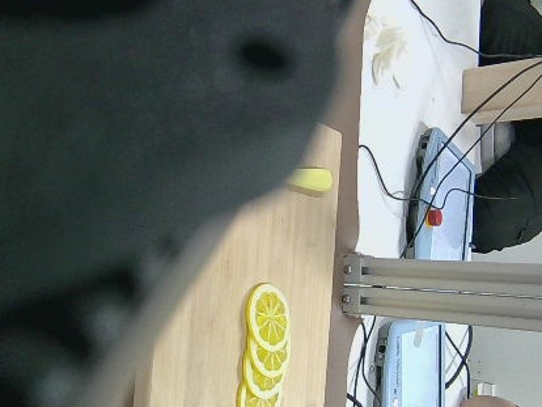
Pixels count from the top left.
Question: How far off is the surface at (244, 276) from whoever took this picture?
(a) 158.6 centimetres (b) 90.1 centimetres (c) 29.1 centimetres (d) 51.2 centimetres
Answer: d

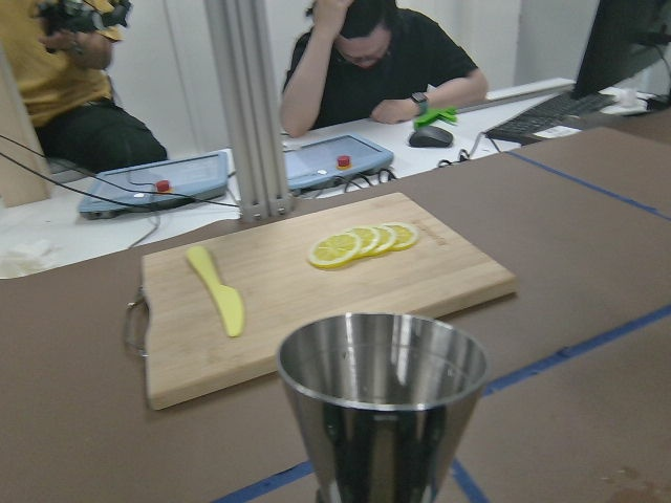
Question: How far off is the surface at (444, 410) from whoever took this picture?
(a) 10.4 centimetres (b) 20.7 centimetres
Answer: a

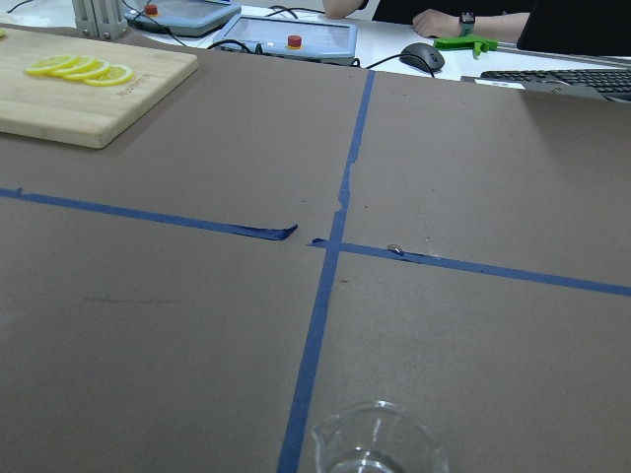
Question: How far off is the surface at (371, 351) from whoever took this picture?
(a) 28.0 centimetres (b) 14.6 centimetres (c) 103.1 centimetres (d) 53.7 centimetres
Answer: a

